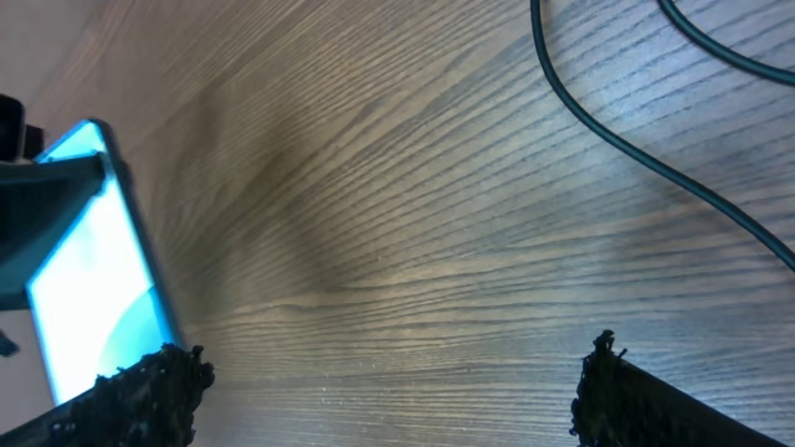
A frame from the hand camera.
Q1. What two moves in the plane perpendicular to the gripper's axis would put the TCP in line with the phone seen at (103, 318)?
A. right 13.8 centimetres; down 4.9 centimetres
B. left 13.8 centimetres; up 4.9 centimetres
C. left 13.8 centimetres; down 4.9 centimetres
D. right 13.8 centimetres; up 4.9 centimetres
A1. C. left 13.8 centimetres; down 4.9 centimetres

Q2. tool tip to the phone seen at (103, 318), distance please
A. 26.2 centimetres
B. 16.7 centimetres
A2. B. 16.7 centimetres

